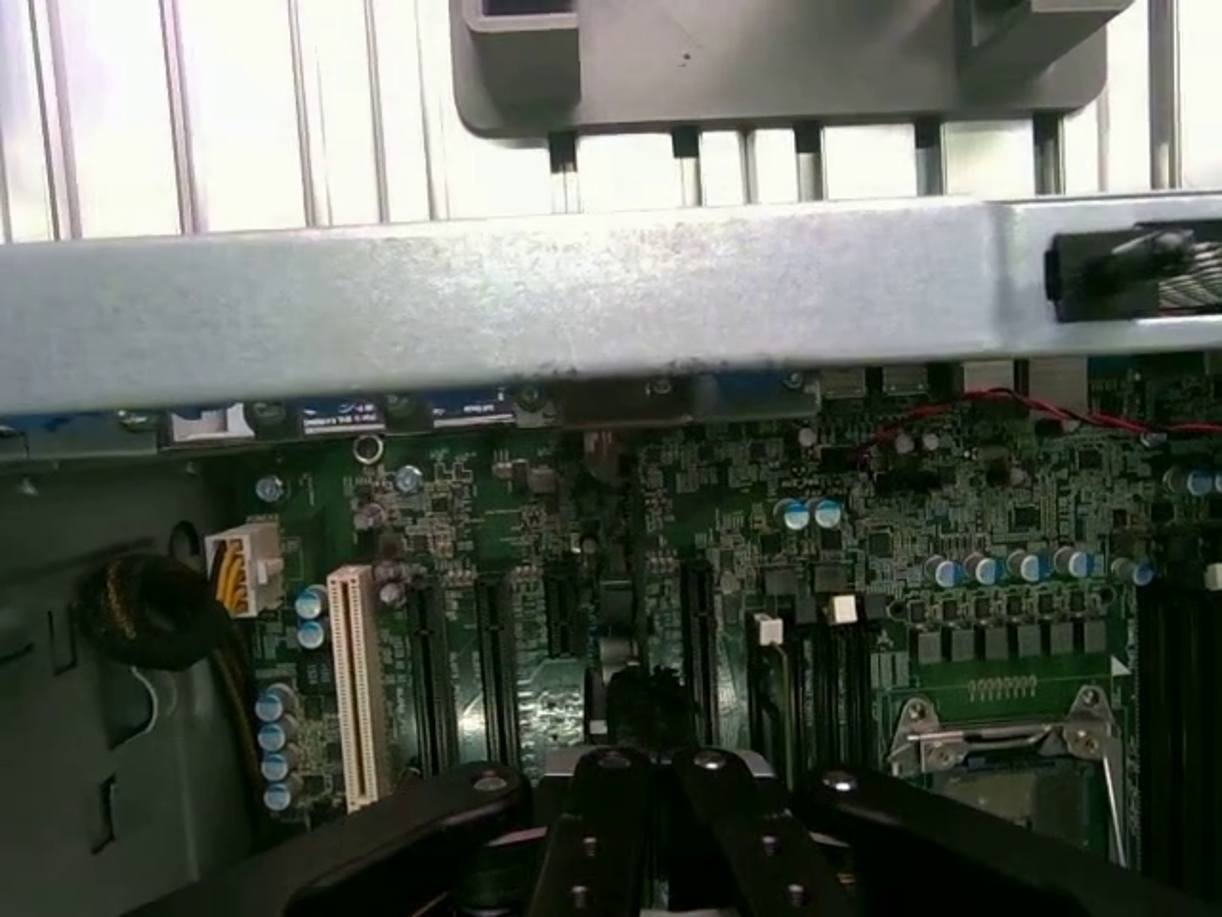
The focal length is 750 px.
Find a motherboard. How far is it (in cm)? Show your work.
Location: (888, 581)
Edges: (251, 641), (1136, 611)
Size in the image = sqrt((1136 - 251)^2 + (641 - 611)^2) = 886 px
True size: about 27.4 cm
Distance from the camera = focal length * true size / size in the image = 750 * 27.4 / 886 = 23.2 cm
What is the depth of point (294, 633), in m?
0.225
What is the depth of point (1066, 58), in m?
0.235
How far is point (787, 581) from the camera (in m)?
0.226
